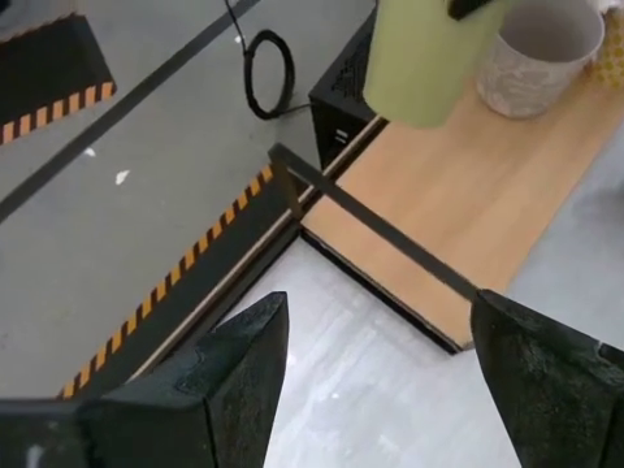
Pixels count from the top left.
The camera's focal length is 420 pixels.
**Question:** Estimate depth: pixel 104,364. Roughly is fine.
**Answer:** The depth is 127 cm.

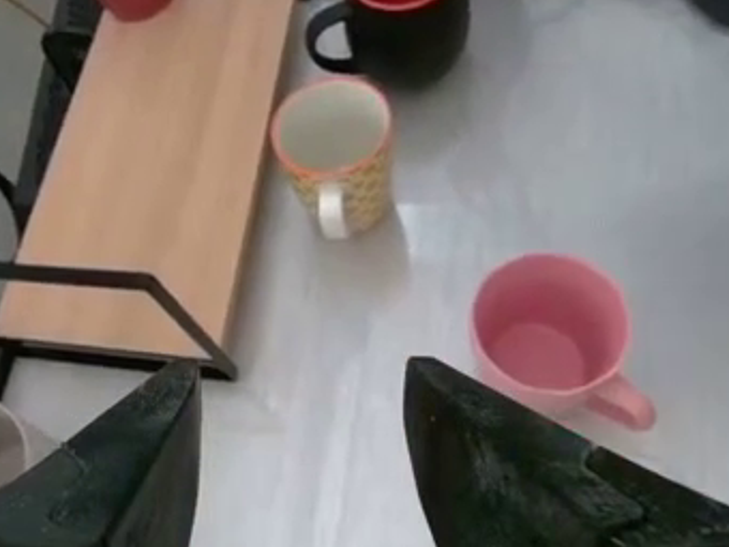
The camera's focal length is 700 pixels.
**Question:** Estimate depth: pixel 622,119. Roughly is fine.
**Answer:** The depth is 59 cm.

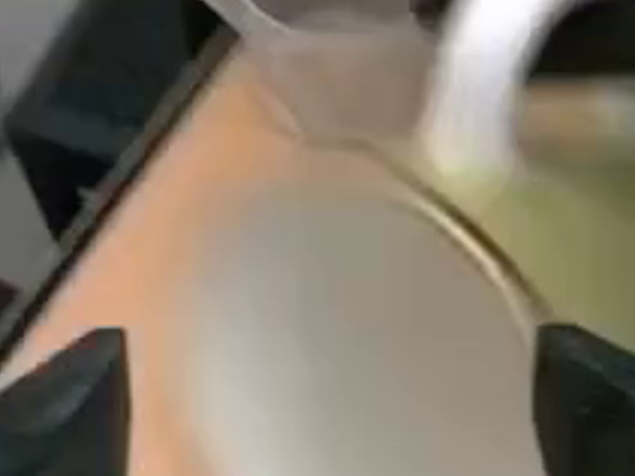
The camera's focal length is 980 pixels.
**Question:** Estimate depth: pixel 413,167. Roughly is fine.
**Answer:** The depth is 17 cm.

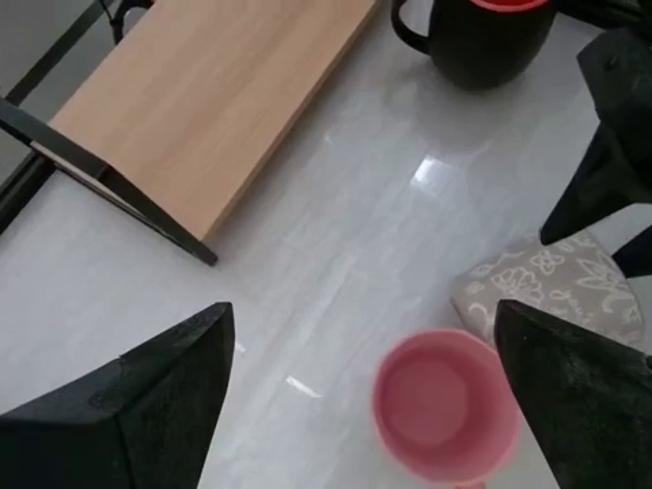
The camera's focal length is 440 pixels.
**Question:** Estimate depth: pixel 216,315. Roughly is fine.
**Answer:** The depth is 10 cm.

